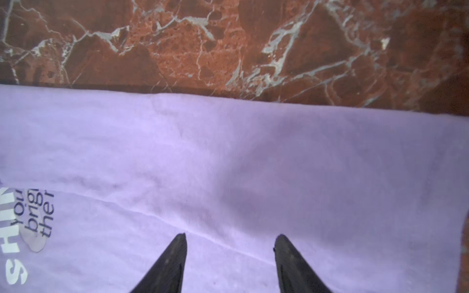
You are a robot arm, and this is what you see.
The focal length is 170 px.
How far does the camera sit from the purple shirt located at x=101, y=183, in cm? About 14.7 cm
